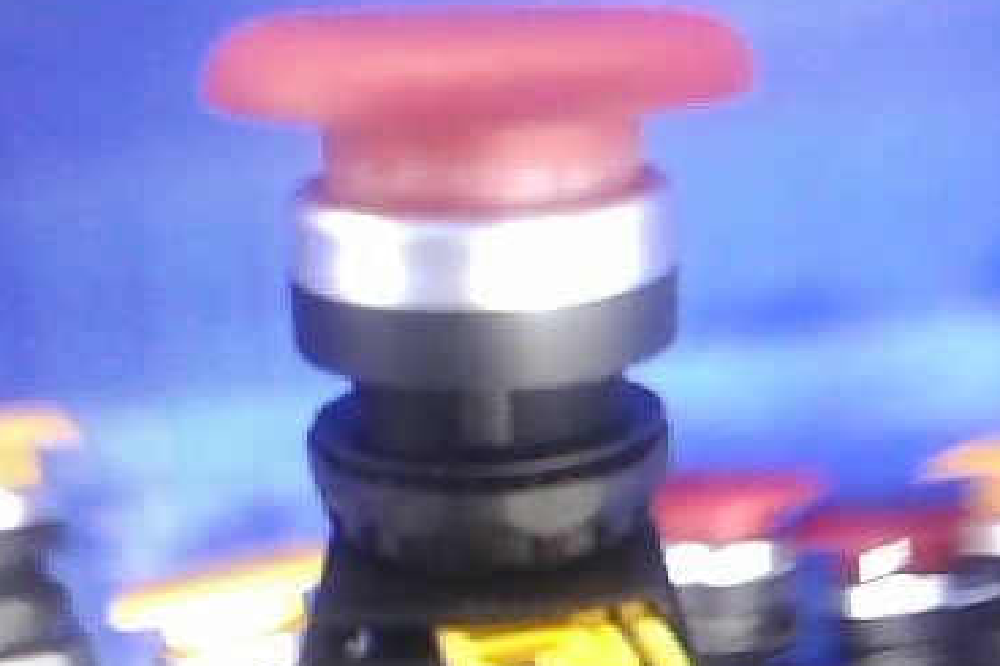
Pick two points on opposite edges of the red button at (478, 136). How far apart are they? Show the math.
True size ≈ 1.5 cm
Edge pixels: (477, 8), (480, 209)
Size in the image = √((480 − 477)² + (209 − 8)²) = 201 px
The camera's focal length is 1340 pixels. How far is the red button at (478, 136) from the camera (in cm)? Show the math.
Distance = focal length × true size / size in the image = 1340 × 1.5 / 201 = 10.0 cm
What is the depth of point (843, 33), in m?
0.237
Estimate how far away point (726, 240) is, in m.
0.257
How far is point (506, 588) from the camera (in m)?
0.117
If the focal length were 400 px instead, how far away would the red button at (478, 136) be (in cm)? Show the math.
Distance = focal length × true size / size in the image = 400 × 1.5 / 201 = 3.0 cm
